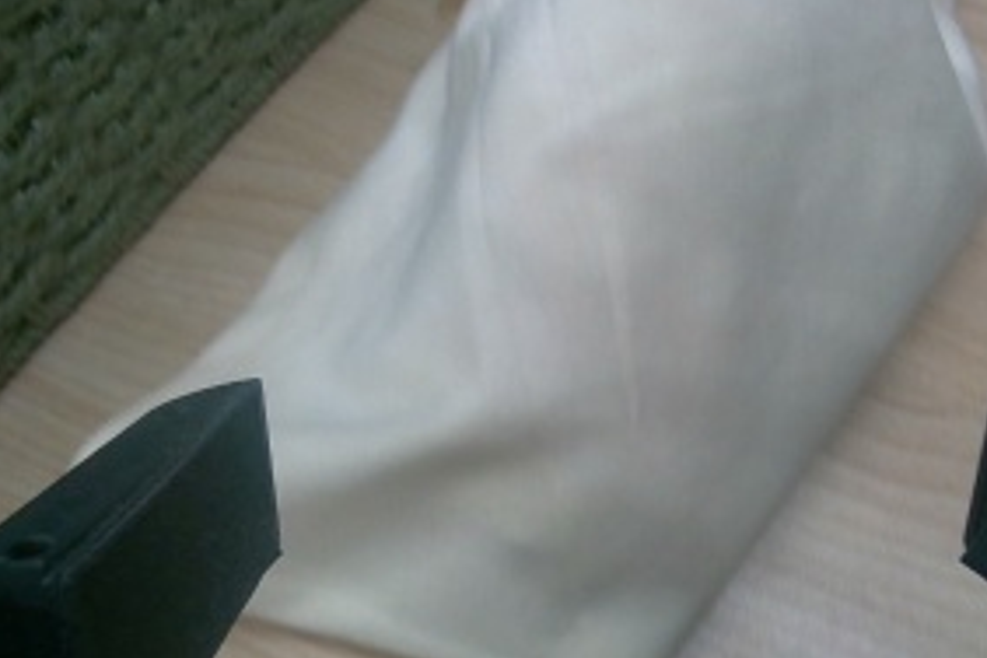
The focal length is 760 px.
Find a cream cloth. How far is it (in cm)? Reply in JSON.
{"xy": [565, 334], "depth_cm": 13.2}
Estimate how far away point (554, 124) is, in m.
0.134
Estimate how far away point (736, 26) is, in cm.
14.2
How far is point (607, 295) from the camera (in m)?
0.133
